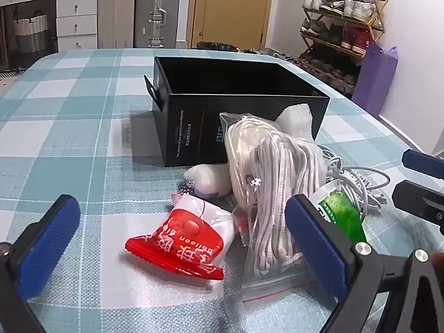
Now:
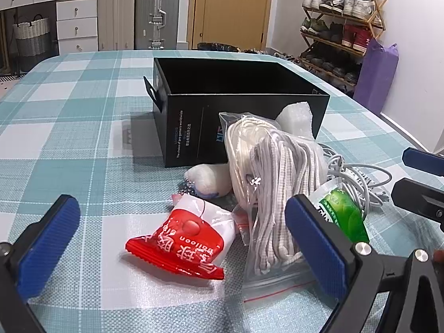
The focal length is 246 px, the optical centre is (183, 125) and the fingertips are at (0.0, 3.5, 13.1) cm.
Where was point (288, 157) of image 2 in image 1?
[288, 159]
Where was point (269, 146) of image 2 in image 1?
[269, 148]
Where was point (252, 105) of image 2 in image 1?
[252, 106]
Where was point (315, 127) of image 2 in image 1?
[314, 129]
